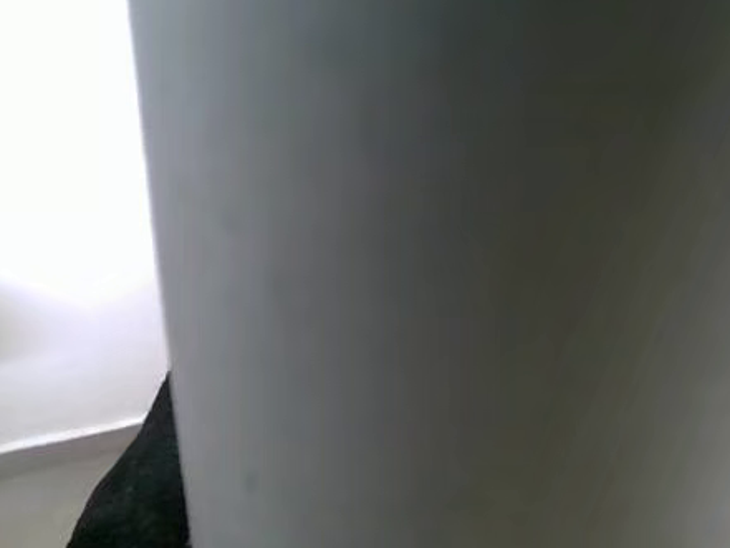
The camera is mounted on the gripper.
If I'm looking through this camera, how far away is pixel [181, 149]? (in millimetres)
55 mm
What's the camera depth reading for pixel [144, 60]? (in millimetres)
56 mm
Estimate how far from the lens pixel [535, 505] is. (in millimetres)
56 mm
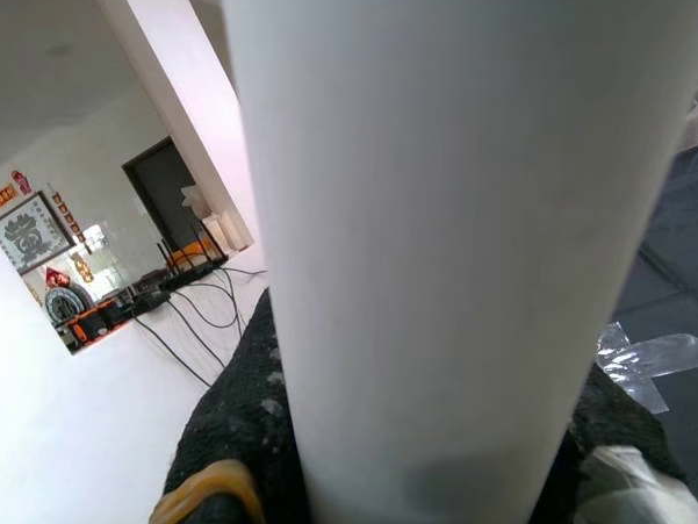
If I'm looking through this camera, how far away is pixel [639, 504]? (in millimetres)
60 mm
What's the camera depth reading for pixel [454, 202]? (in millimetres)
44 mm
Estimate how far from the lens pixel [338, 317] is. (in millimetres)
53 mm
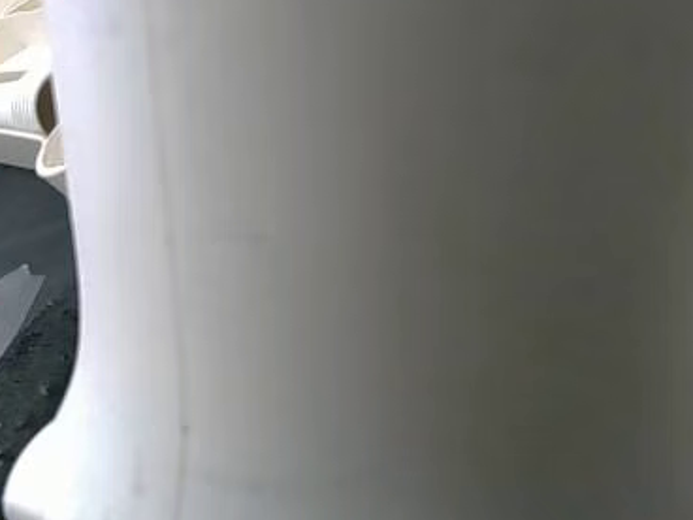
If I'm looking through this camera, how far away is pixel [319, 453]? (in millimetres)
50 mm
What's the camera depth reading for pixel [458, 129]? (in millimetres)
48 mm
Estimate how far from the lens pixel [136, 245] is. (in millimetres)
52 mm
